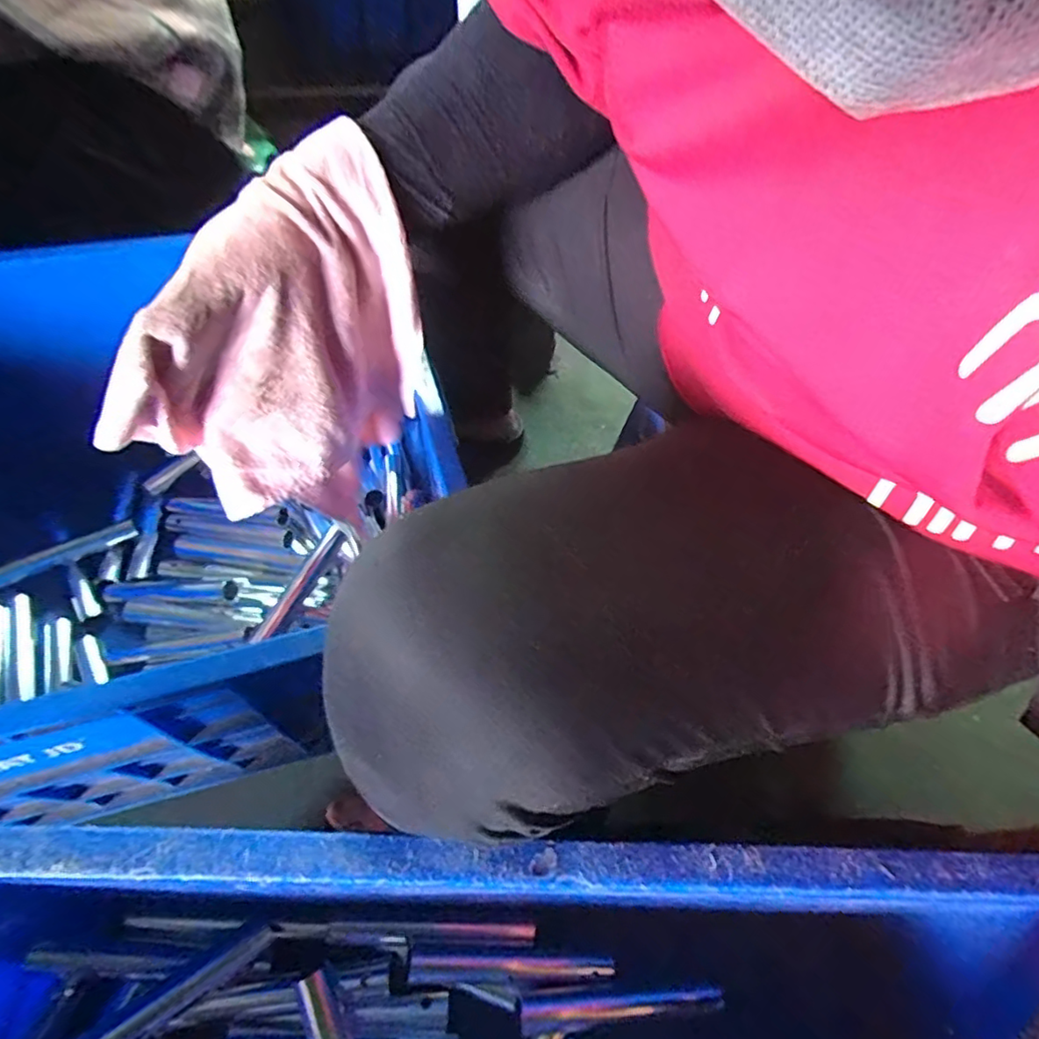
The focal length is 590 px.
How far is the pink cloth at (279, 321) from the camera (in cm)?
38.2
